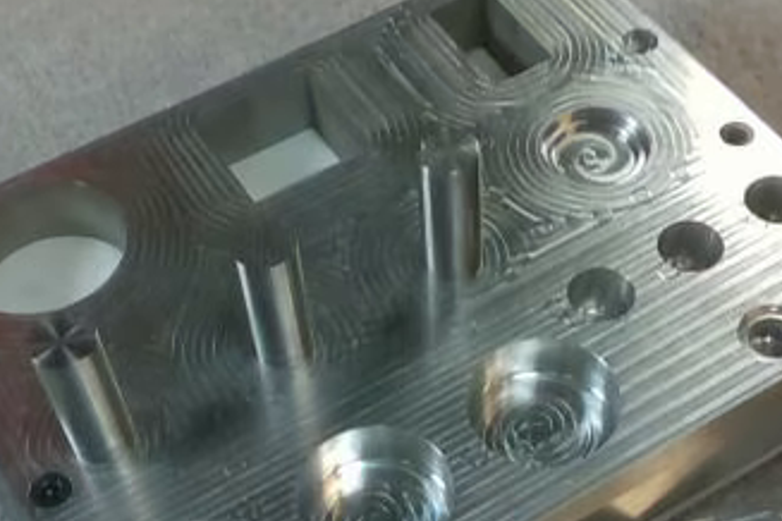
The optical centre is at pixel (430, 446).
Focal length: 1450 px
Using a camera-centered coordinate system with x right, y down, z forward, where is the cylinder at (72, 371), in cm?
[-8.5, -1.8, 34.6]
